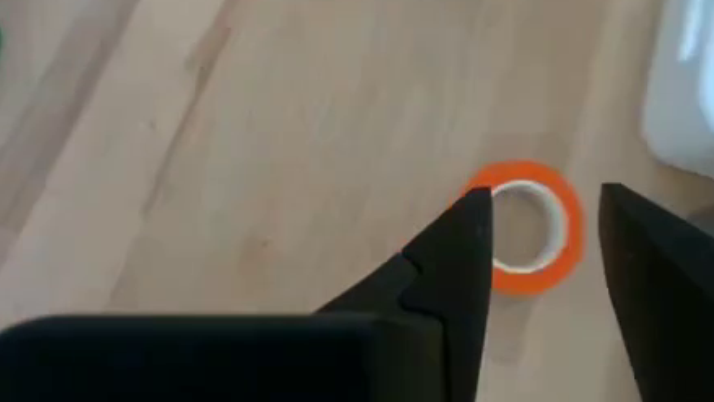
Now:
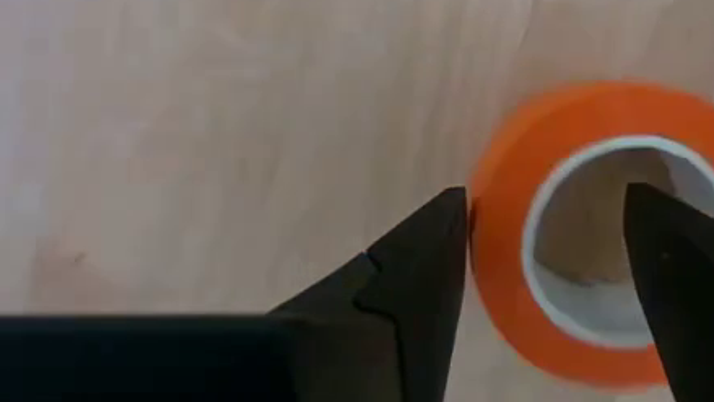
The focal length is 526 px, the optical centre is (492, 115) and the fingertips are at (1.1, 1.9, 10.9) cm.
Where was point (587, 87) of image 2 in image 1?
[510, 160]
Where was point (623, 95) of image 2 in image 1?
[525, 164]
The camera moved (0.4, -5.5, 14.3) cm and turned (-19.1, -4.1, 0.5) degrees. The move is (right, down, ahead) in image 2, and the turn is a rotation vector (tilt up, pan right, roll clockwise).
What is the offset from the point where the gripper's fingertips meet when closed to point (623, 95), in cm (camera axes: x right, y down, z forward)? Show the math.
Same point in image 1: (525, 164)
Lens distortion: small
Corrected for the turn = (525, 164) rotated by (19.1, 4.1, -0.5) degrees = (564, -15)
Parallax in y = -15 − 95 = -110 px
Pixels from centre = -15 − 115 = -130 px
Depth = (focal length × move down − pixels from centre × move ahead) ÷ parallax = (526 × (-5.5) − (-130) × 14.3) ÷ (-110) = (-2893 − (-1859)) ÷ (-110) = -1034 ÷ (-110) = 9.4 cm
Right of the camera = (x − centre x) × depth ÷ focal length = (623 − 492) × 9.4 ÷ 526 = 2.3 cm
Down from the camera = (y − centre y) × depth ÷ focal length = (95 − 115) × 9.4 ÷ 526 = -0.4 cm
From the fingertips = (right, down, depth) − fingertips = (2.3, -0.4, 9.4) − (1.1, 1.9, 10.9) = (1.2, -2.3, -1.5) cm
Between the fingers? no
